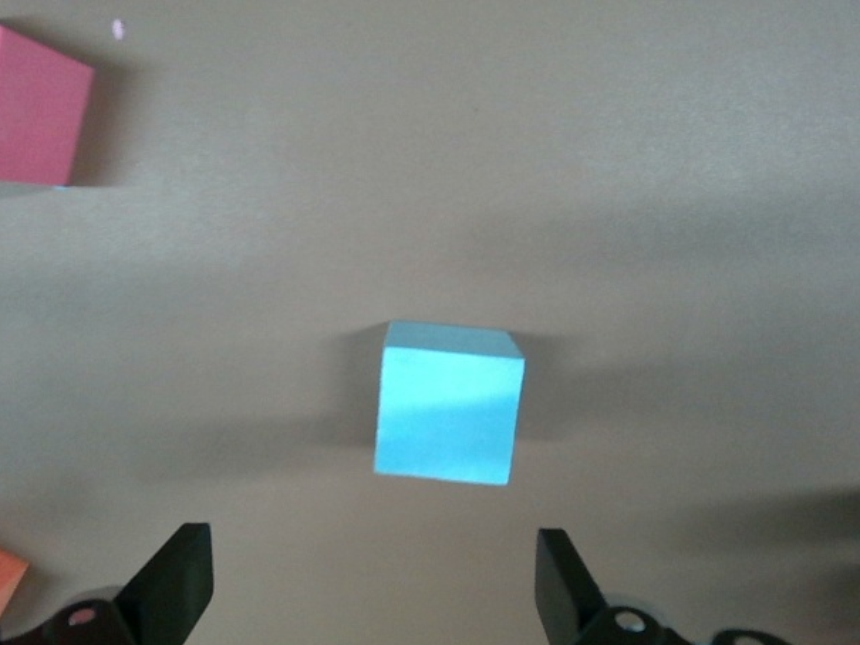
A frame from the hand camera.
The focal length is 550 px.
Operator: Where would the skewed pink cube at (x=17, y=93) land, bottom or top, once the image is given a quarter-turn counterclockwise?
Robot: Bottom
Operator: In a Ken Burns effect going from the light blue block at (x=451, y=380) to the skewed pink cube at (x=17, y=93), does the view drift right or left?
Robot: Left
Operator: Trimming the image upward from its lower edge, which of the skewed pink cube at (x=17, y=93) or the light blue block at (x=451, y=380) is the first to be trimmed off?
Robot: The light blue block
